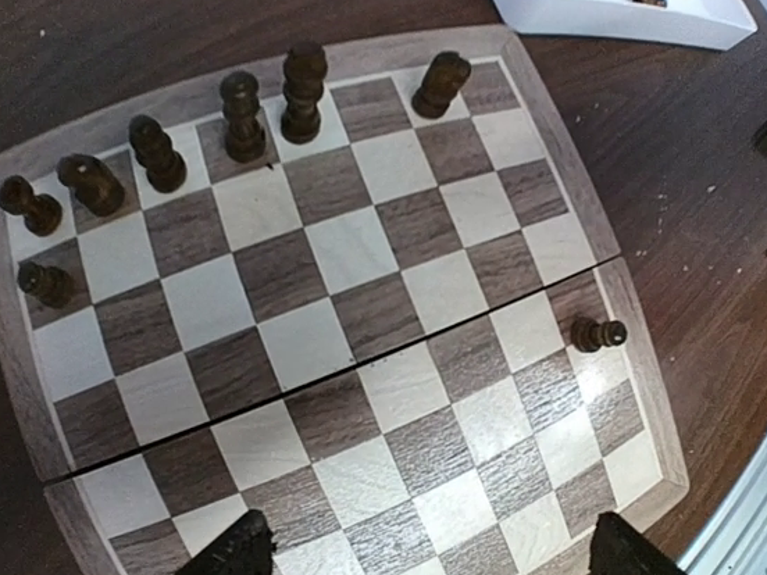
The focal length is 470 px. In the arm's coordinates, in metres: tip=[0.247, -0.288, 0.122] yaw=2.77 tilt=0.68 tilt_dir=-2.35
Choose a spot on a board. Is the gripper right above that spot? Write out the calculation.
Board: pixel (314, 336)
Spot straight below the gripper: (367, 473)
Error right in the image ≈ -0.022 m
Error up in the image ≈ 0.054 m
Image right, in the arm's axes = (cos(yaw), sin(yaw)) = (cos(2.77), sin(2.77)) = (-0.932, 0.363)
Image up, in the arm's axes = (-sin(yaw), cos(yaw)) = (-0.363, -0.932)
Move = error right × image right + error up × image up = -0.022 × (-0.932, 0.363) + 0.054 × (-0.363, -0.932) = (0.001, -0.058) m
Target = tip + move = (0.247, -0.288) + (0.001, -0.058) = (0.248, -0.346) m
Length of the move = √(0.001² + (-0.058)²) = 0.058 m
Lined up (within 0.02 m)? 0.058 ≥ 0.02, so no
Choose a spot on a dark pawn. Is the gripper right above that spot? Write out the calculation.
Dark pawn: pixel (154, 153)
Spot straight below the gripper: (367, 473)
Error right in the image ≈ -0.086 m
Error up in the image ≈ 0.110 m
Image right, in the arm's axes = (cos(yaw), sin(yaw)) = (cos(2.77), sin(2.77)) = (-0.932, 0.363)
Image up, in the arm's axes = (-sin(yaw), cos(yaw)) = (-0.363, -0.932)
Move = error right × image right + error up × image up = -0.086 × (-0.932, 0.363) + 0.110 × (-0.363, -0.932) = (0.040, -0.134) m
Target = tip + move = (0.247, -0.288) + (0.040, -0.134) = (0.287, -0.422) m
Length of the move = √(0.040² + (-0.134)²) = 0.140 m
Lined up (within 0.02 m)? 0.140 ≥ 0.02, so no
